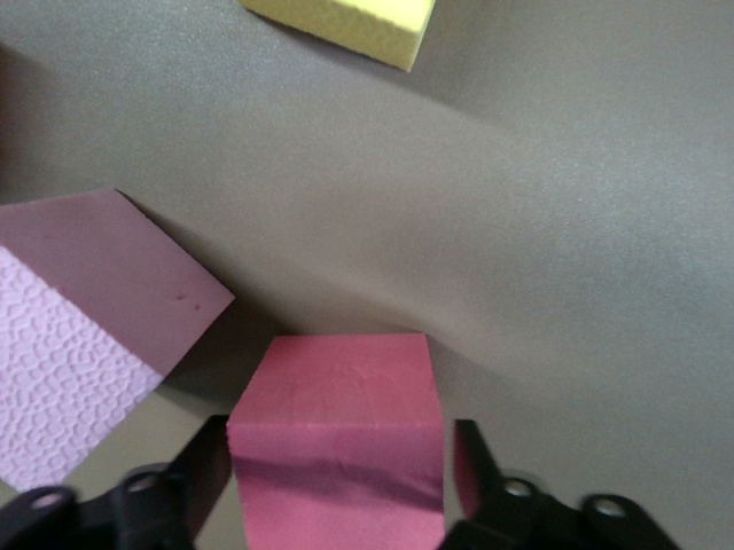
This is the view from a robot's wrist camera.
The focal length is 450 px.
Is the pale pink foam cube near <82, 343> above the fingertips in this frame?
yes
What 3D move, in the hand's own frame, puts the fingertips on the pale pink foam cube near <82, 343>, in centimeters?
left 6.3 cm; up 5.1 cm; back 4.8 cm
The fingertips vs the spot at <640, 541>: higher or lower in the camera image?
higher
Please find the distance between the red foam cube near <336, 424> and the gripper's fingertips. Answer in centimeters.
~5.2 cm
